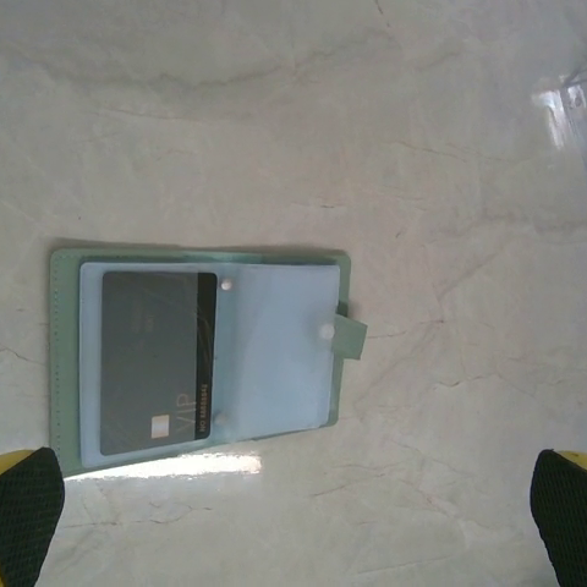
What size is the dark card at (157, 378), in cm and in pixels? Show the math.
Real span: about 8.4 cm
Edges: (156, 445), (159, 271)
Apparent span = sqrt((159 - 156)^2 + (445 - 271)^2) = 174 px
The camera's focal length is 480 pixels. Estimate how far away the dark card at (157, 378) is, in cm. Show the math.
Distance from the camera = focal length * real span / apparent span = 480 * 8.4 / 174 = 23.2 cm
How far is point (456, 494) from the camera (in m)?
0.377
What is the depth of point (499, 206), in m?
0.346
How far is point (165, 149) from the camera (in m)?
0.221
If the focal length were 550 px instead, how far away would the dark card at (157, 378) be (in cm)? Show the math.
Distance from the camera = focal length * real span / apparent span = 550 * 8.4 / 174 = 26.6 cm
